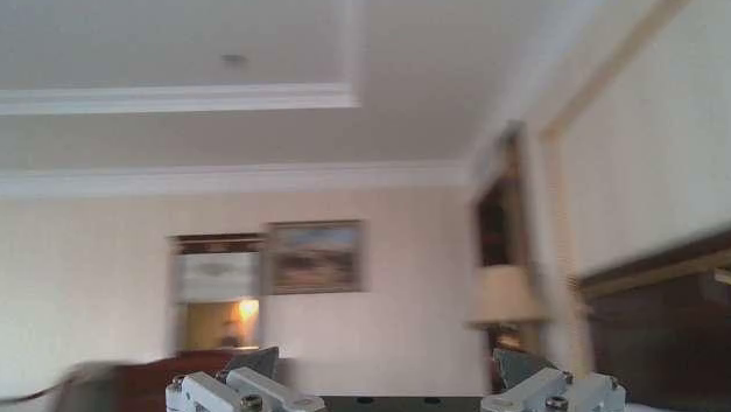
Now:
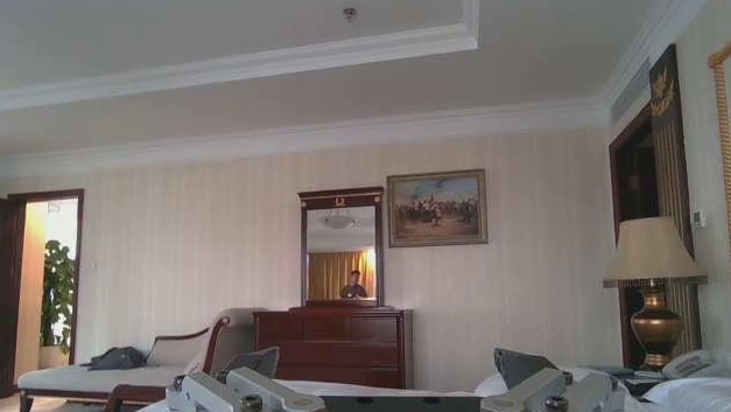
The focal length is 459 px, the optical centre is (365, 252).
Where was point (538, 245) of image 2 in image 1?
[410, 293]
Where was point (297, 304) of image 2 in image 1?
[166, 355]
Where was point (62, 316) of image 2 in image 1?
out of view
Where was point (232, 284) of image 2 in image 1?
[87, 335]
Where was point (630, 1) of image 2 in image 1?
[481, 81]
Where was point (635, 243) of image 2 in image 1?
[492, 288]
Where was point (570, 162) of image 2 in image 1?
[438, 217]
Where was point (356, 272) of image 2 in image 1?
[228, 323]
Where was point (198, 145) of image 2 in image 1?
[55, 180]
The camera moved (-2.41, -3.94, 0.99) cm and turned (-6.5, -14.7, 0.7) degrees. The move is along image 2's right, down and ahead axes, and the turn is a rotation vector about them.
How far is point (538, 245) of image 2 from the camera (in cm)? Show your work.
In image 1: (410, 293)
Lens distortion: small
With the camera's turn undone = (410, 293) rotated by (6.5, 14.7, -0.7) degrees = (535, 240)
Parallax in y = 240 - 245 = -5 px, too small to triangulate
Depth: about 337.7 cm
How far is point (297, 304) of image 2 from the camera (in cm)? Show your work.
In image 1: (166, 355)
Lens distortion: small
With the camera's turn undone = (166, 355) rotated by (6.5, 14.7, -0.7) degrees = (298, 297)
Parallax in y = 297 - 304 = -7 px, too small to triangulate
Depth: about 374.1 cm
